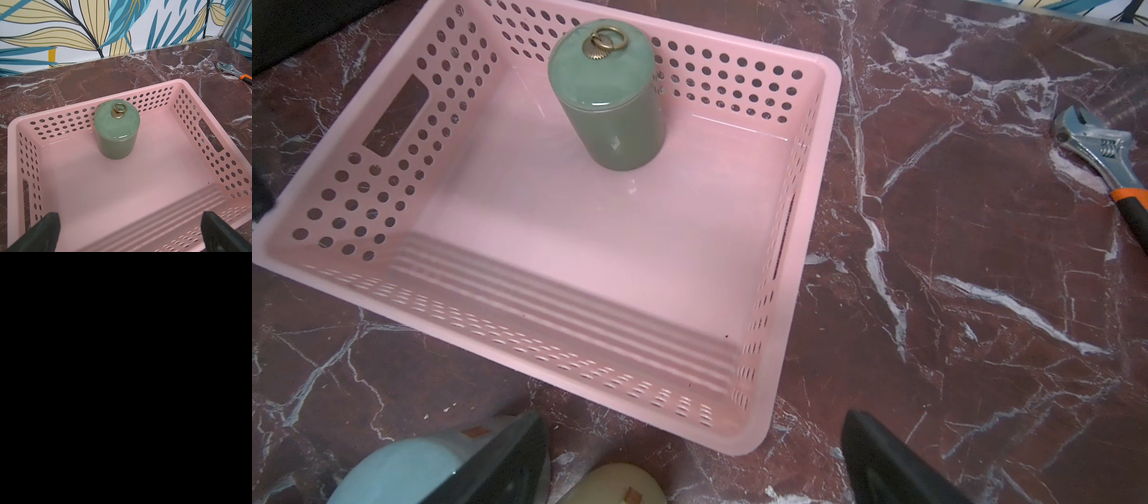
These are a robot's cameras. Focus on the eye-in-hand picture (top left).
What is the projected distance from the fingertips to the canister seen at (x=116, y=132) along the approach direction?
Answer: 0.153 metres
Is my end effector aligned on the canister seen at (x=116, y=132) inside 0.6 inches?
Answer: Nope
